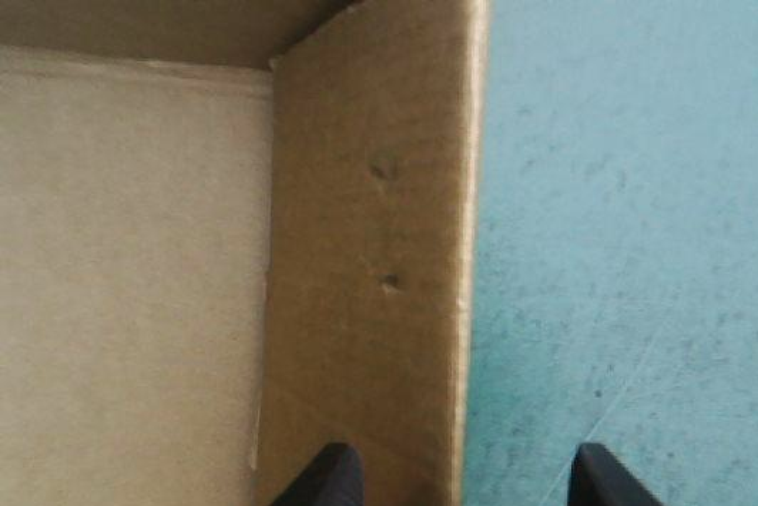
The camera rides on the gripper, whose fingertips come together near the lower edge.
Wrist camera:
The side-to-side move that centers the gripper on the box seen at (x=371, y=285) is two centimetres to the left.
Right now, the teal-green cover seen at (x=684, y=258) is fourteen centimetres from the gripper tips.
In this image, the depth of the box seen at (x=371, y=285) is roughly fifteen centimetres.
